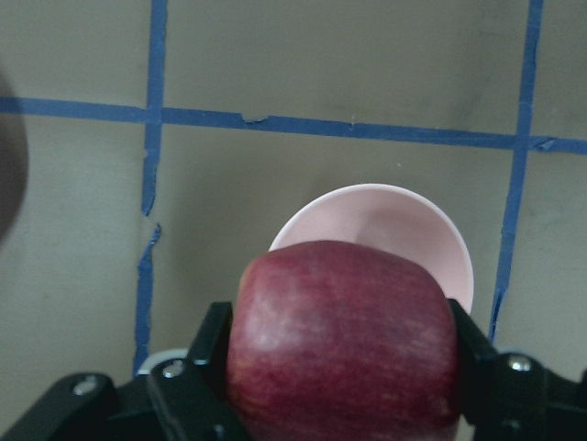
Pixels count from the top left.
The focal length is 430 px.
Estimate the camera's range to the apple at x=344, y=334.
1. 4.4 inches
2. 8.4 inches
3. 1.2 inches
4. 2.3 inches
1
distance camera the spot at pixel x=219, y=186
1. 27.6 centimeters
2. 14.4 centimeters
1
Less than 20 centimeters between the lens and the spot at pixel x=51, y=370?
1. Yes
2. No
2
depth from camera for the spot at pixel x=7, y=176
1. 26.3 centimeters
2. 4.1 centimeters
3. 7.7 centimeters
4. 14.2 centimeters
1
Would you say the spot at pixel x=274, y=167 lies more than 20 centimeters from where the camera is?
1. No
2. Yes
2
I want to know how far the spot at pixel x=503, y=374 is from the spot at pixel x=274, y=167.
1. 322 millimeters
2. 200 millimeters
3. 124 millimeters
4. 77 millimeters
2
